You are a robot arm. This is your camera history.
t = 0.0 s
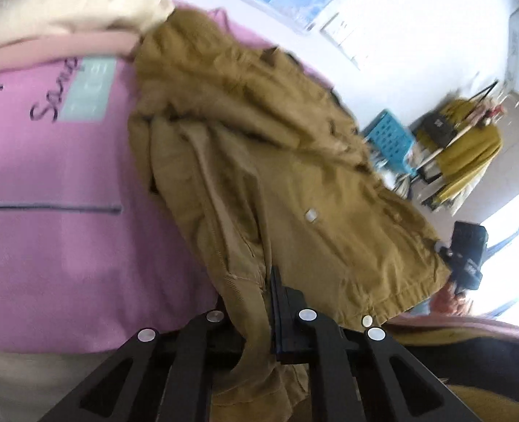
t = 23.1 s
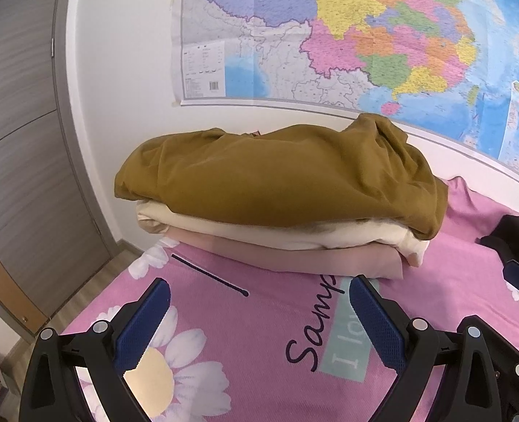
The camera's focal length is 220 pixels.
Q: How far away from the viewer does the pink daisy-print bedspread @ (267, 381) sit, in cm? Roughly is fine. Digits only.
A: 15
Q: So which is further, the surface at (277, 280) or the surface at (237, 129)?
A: surface at (237, 129)
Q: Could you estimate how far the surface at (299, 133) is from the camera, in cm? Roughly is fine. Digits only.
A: 30
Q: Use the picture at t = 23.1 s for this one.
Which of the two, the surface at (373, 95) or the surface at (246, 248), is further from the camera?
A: surface at (373, 95)
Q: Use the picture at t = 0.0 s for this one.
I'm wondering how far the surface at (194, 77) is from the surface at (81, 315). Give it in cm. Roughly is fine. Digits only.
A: 23
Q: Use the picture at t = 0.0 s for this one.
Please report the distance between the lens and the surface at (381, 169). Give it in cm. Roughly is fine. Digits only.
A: 88
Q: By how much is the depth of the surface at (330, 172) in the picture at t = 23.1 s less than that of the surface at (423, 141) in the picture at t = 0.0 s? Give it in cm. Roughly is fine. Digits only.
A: 75
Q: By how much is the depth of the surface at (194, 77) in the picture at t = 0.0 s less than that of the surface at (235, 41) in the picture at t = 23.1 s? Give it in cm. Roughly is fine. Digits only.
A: 18
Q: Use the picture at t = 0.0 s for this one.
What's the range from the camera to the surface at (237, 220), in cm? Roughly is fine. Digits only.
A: 14
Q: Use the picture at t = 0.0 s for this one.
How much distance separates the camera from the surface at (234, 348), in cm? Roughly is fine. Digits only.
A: 7
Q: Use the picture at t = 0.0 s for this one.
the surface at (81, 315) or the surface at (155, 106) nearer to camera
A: surface at (81, 315)
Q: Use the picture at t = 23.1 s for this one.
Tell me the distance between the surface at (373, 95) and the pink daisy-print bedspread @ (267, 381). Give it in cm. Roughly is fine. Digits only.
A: 45
